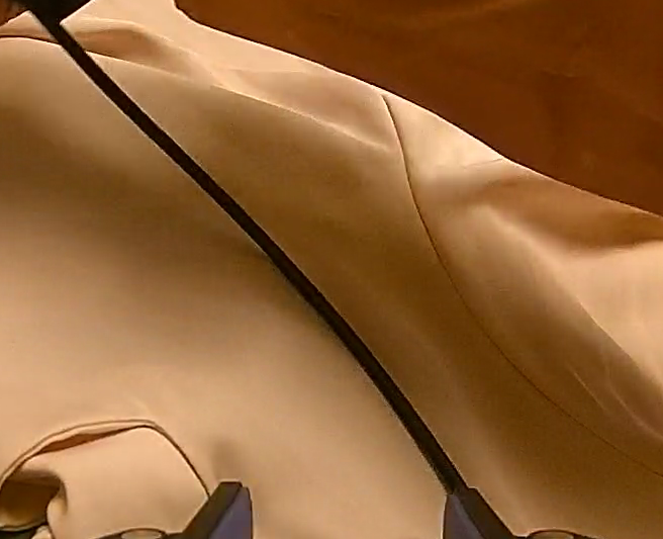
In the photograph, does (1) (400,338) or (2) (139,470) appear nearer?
(2) (139,470)

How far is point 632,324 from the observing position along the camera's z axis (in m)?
0.25

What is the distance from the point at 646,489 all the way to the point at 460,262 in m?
0.10

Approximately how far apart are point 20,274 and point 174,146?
0.232 feet

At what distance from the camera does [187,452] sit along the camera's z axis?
0.544 feet

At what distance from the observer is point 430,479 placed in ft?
0.62

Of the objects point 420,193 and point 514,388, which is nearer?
point 514,388

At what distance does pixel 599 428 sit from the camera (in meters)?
0.22

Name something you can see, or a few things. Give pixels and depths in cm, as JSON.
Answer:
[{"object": "pale pink garment", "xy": [95, 268], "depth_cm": 20.8}]

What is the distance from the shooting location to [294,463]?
0.17 m

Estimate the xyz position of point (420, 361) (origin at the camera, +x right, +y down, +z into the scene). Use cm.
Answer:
(2.6, 2.7, 22.0)

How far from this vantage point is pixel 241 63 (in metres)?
0.31

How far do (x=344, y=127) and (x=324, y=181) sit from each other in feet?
0.11

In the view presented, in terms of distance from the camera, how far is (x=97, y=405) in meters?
0.17

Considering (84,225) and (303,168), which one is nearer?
(84,225)

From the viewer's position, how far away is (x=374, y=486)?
17.8cm

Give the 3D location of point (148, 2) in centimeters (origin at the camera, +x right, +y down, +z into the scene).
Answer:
(-8.9, -13.0, 34.2)

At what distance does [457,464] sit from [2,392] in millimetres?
118
